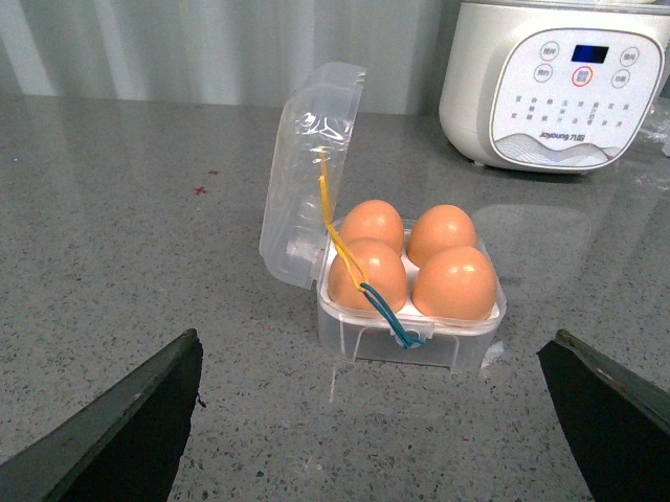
**Question:** Tell me how much farther the gripper must advance to line up with the box near (x=298, y=253).
[1] 0.148 meters [2] 0.365 meters [3] 0.095 meters [4] 0.233 meters
**Answer:** [3] 0.095 meters

**Question:** Is the box near (x=298, y=253) on the gripper's right or left side?
[1] right [2] left
**Answer:** [2] left

